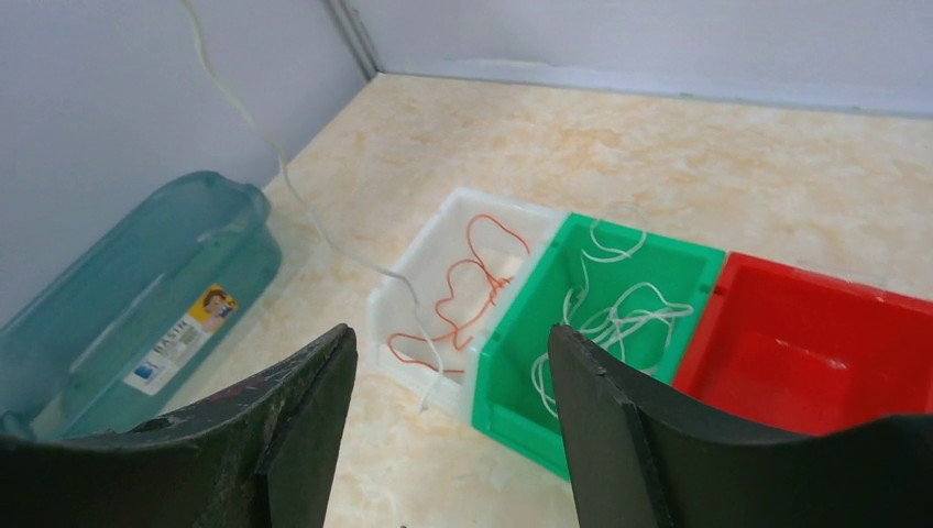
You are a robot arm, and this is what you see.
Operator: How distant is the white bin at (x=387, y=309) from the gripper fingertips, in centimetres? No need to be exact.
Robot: Around 27 cm.
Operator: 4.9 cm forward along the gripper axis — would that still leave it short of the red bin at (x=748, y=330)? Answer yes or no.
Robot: Yes.
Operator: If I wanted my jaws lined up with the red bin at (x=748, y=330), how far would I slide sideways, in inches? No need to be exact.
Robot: 9 in to the right.
